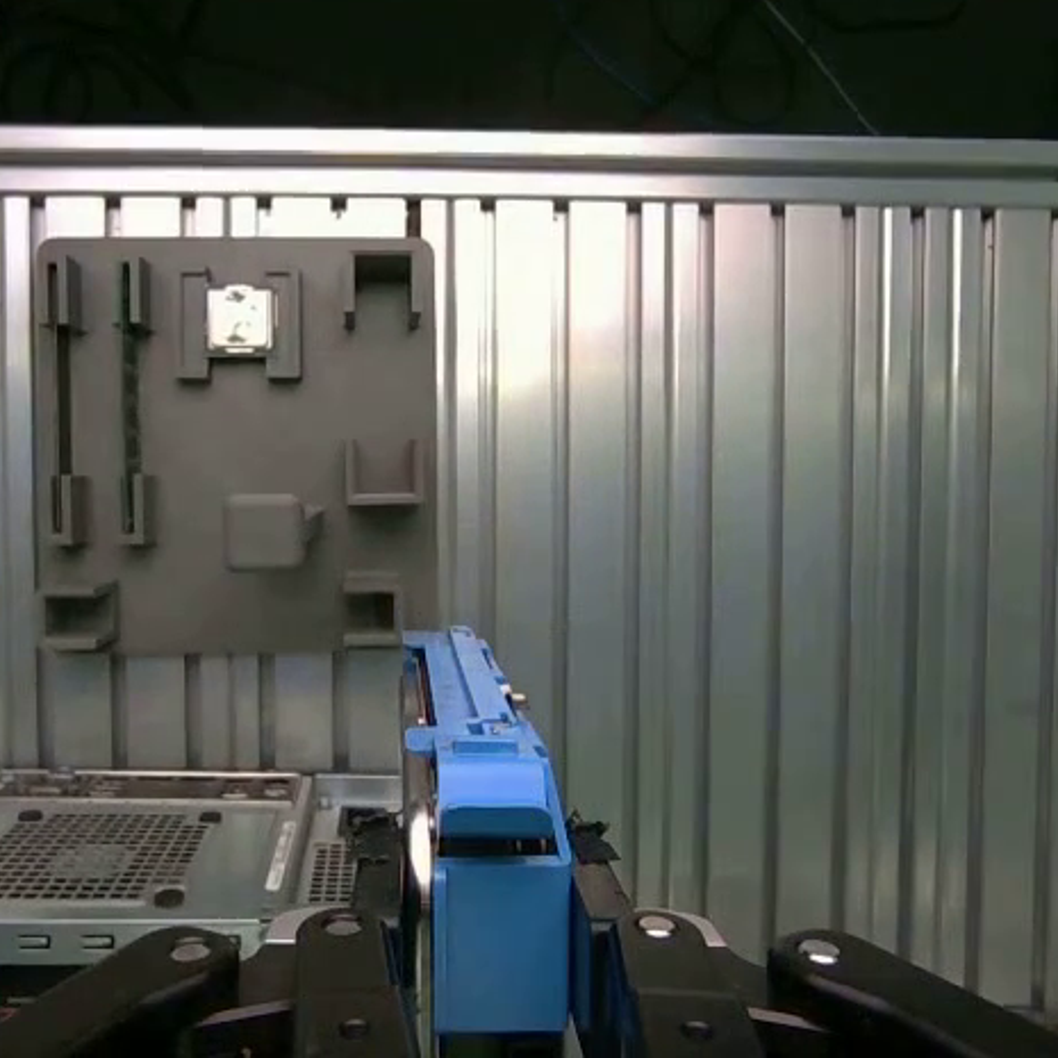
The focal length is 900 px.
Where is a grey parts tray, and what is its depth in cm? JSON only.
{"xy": [235, 387], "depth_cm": 46.6}
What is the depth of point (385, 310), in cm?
47.1
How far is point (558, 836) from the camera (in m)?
0.136
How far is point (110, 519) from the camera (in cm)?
46.4
